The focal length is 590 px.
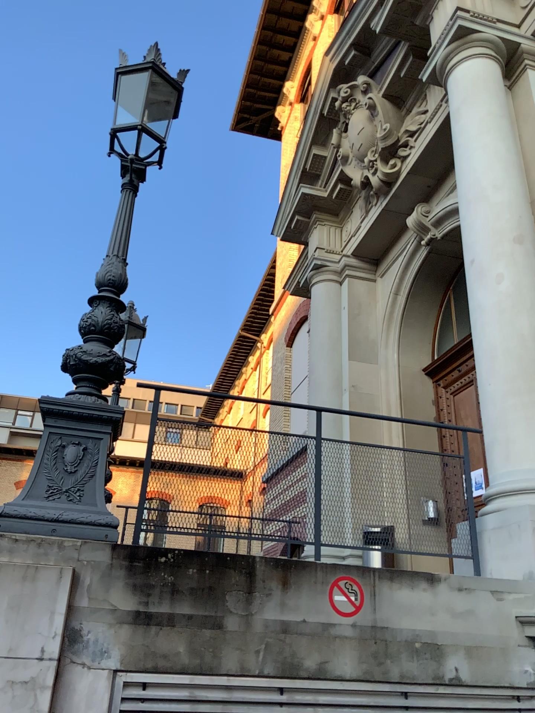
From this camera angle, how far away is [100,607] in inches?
109

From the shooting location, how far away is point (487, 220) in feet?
16.0

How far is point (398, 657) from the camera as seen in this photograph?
9.97 feet

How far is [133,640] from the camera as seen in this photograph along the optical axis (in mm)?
2750

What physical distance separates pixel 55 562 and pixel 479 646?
2248 millimetres

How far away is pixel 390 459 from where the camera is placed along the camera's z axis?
387 cm

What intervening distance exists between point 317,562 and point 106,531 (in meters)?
1.14

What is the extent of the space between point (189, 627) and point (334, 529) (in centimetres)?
116

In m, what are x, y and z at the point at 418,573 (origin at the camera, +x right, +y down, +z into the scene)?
(0.85, 1.26, 3.29)

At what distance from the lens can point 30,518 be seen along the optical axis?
9.55 feet

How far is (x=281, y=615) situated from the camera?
296cm

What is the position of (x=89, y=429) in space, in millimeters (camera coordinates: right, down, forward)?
(-993, 448, 3299)

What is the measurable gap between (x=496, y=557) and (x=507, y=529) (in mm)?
193

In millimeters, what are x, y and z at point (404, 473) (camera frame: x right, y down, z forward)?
(906, 820, 3879)

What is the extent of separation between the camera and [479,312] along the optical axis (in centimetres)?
465

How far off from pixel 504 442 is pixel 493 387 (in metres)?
0.46

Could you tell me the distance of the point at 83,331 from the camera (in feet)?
11.6
